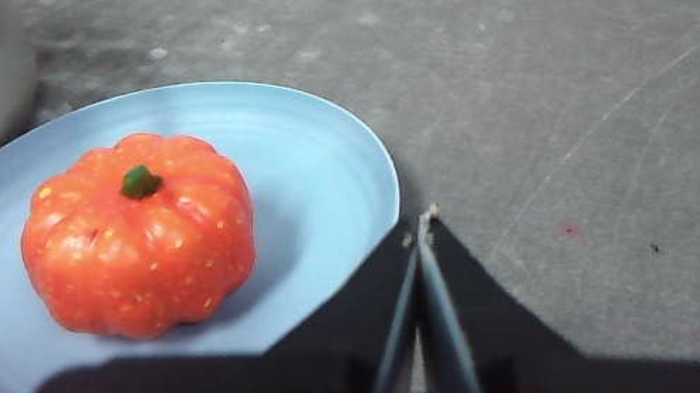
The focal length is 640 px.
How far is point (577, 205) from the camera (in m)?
0.307
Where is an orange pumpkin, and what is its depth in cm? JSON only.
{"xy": [138, 237], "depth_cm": 22.0}
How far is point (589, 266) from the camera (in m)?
0.277
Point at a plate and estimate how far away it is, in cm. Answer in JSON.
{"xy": [320, 175], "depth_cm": 32.1}
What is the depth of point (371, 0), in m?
0.499
